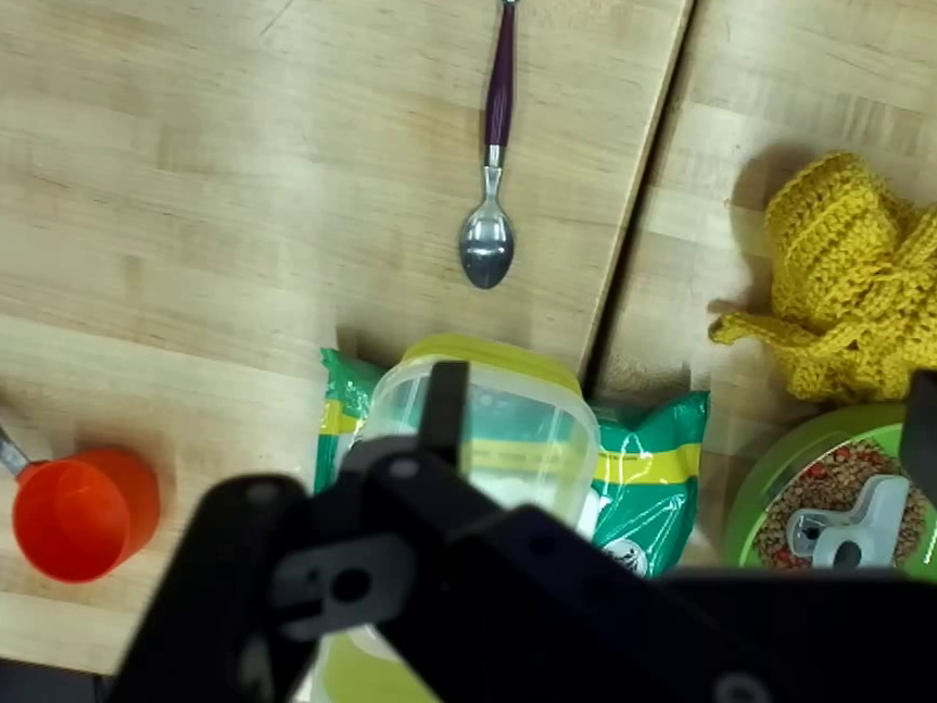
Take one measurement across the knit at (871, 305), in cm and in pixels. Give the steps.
Actual span: about 12.9 cm
Edge pixels: (821, 400), (924, 208)
Span in the image = sqrt((924 - 821)^2 + (400 - 208)^2) = 218 px
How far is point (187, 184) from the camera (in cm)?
45.6
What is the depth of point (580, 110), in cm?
46.4
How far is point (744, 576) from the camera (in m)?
0.098
